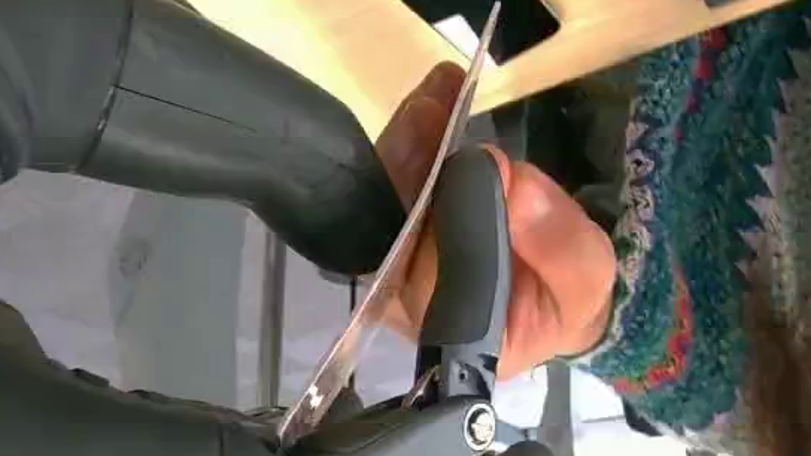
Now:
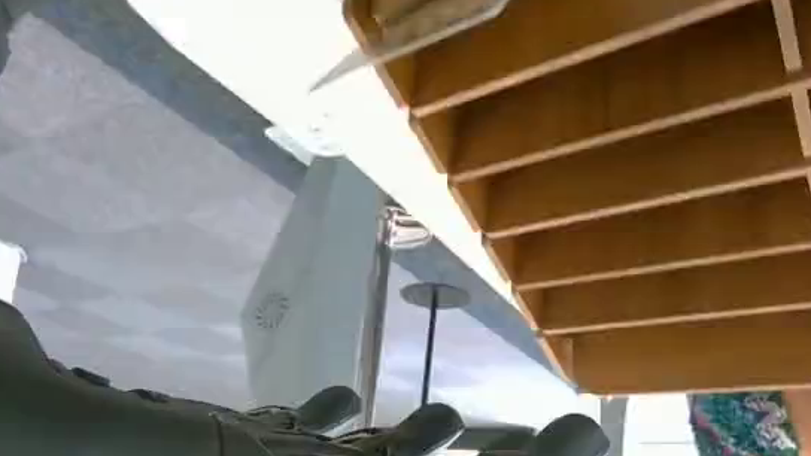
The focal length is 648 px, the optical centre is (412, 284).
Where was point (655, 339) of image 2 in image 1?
out of view
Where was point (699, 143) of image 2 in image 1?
out of view
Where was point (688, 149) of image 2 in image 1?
out of view
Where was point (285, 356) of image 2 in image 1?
[147, 301]
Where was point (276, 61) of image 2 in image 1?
out of view
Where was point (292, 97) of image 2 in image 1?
out of view
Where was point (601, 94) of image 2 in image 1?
out of view
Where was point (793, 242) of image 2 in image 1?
out of view
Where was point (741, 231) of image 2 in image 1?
out of view
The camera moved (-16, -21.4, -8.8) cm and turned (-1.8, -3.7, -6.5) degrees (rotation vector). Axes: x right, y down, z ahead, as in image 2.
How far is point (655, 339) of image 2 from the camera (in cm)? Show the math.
Match in image 1: out of view, so can't triangulate
Estimated depth ≈ 24.9 cm
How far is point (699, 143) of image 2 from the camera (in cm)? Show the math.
Match in image 1: out of view, so can't triangulate
Estimated depth ≈ 18.8 cm
